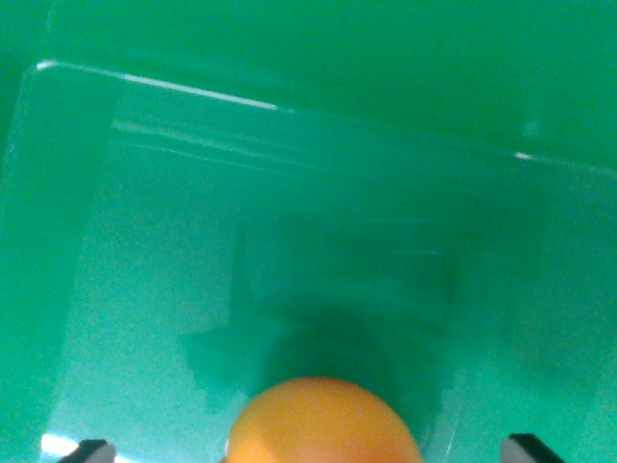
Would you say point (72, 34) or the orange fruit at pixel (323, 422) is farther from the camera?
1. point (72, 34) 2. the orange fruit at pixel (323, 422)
1

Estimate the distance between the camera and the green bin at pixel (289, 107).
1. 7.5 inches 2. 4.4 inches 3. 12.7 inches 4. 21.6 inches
1

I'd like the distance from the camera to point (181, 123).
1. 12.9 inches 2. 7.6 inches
2

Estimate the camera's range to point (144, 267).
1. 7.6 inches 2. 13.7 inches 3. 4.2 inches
1

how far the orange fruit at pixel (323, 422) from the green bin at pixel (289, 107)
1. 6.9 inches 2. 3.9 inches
2

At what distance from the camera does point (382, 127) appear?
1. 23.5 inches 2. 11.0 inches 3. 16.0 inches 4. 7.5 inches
4

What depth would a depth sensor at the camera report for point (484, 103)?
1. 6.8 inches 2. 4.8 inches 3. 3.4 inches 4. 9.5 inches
1

